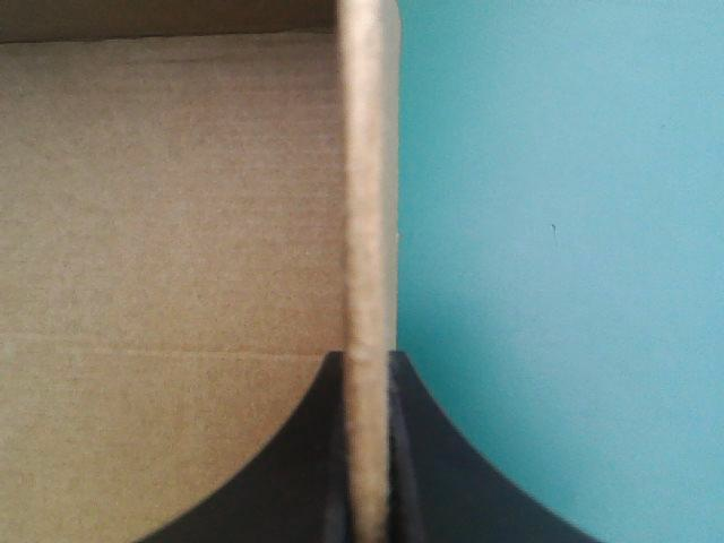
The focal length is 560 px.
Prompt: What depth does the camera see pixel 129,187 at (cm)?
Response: 17.1

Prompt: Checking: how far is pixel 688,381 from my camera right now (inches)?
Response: 11.5

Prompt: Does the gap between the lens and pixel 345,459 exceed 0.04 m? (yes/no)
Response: Yes

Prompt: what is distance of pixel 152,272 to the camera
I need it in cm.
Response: 17.2

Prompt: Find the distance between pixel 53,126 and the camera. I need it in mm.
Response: 172

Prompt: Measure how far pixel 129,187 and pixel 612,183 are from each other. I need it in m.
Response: 0.271

